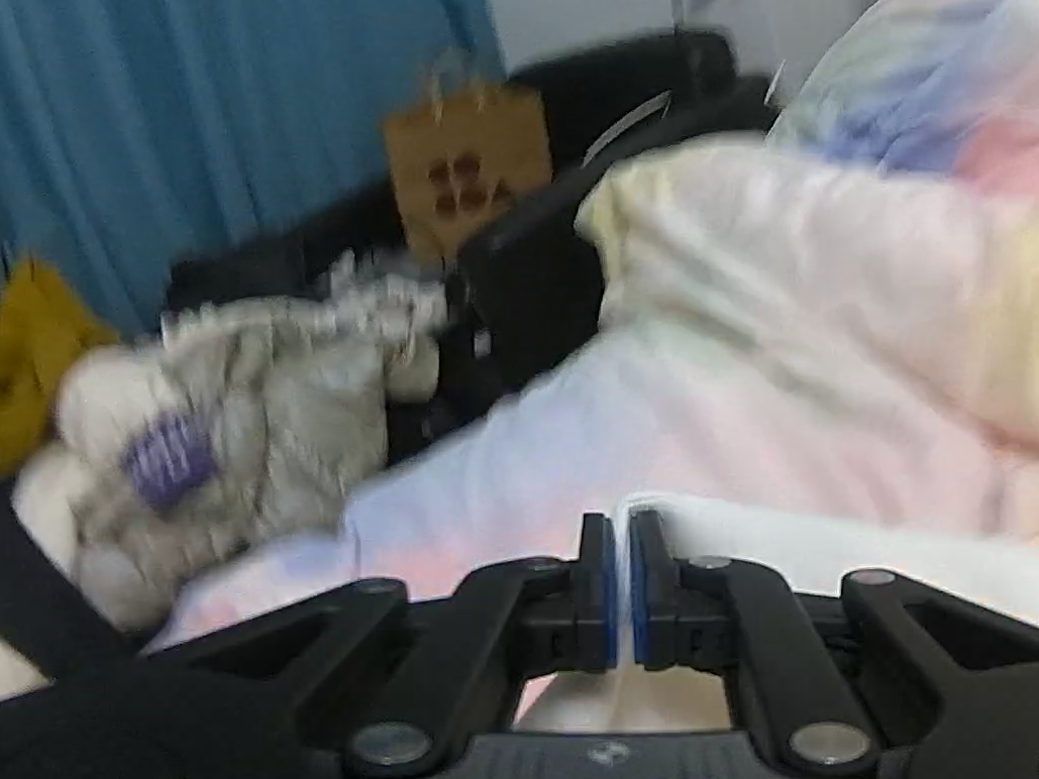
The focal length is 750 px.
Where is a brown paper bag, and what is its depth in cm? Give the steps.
Location: (461, 153)
Opposite edges: (392, 176), (549, 146)
Size in the image = sqrt((549 - 392)^2 + (176 - 146)^2) = 160 px
True size ≈ 28.3 cm
Distance = focal length * true size / size in the image = 750 * 28.3 / 160 = 132.7 cm
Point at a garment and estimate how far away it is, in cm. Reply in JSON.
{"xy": [41, 331], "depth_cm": 75.1}
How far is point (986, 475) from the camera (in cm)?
33.4
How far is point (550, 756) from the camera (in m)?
0.056
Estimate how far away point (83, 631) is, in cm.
58.8
